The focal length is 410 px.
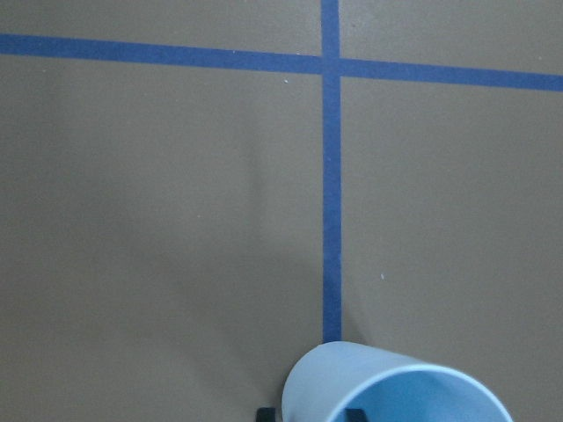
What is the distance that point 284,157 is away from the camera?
0.694 feet

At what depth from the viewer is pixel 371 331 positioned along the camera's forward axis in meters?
0.214

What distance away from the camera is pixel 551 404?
0.230 meters

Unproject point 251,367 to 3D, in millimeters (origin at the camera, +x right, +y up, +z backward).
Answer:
(-15, -77, -202)

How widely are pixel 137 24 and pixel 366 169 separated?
0.137m

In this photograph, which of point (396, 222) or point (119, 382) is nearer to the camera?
point (119, 382)

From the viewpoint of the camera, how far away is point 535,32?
0.241 metres

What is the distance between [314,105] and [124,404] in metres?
0.175

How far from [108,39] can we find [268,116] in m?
0.086

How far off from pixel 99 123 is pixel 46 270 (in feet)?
0.241

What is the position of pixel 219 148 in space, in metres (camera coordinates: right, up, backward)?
(-0.031, 0.033, -0.206)

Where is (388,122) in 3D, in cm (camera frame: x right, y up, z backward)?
(5.8, 4.9, -22.2)

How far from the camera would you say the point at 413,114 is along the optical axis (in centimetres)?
22.5

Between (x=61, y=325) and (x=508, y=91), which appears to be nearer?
(x=61, y=325)

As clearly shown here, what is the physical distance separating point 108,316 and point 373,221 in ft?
0.460

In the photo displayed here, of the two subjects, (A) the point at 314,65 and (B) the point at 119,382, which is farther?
(A) the point at 314,65

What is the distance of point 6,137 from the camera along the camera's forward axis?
18.9 centimetres

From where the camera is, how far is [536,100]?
0.239 metres

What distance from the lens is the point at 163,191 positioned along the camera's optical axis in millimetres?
200

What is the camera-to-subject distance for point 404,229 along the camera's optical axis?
8.68 inches
